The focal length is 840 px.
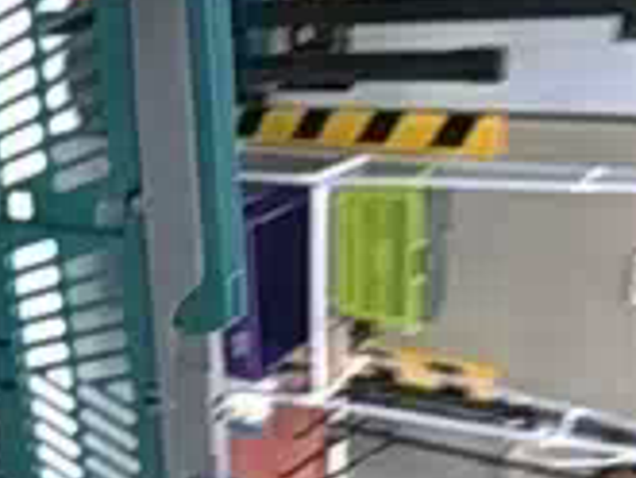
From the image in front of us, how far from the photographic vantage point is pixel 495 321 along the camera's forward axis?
2.174 meters

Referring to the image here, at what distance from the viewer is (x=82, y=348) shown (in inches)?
15.74

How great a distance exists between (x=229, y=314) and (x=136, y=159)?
78 mm

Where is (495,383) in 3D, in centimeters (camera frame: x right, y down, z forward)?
(44.2, 36.8, 220.8)

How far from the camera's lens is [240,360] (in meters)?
1.836

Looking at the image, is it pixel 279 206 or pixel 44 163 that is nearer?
pixel 44 163

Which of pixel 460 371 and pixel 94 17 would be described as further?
pixel 460 371

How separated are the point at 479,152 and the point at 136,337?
1.741 metres

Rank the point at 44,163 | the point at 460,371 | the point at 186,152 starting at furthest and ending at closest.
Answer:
the point at 460,371 > the point at 44,163 > the point at 186,152

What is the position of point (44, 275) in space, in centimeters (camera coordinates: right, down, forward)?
(-13.4, 1.8, 39.7)

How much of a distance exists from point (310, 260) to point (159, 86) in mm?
1730

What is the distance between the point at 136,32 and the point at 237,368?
1549mm

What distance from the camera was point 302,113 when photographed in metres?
2.265

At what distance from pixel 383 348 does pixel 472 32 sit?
0.854 m

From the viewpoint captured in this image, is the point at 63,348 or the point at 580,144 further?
the point at 580,144

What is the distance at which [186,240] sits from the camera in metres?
0.355

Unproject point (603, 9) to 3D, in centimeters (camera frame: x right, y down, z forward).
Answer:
(38.1, -31.2, 117.6)

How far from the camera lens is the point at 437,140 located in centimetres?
209.0

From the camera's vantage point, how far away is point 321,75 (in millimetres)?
1654

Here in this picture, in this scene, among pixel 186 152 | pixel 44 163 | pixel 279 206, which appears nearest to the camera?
pixel 186 152

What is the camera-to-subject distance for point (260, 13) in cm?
138.4

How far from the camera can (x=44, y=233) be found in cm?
39.0

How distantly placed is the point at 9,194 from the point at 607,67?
1791mm
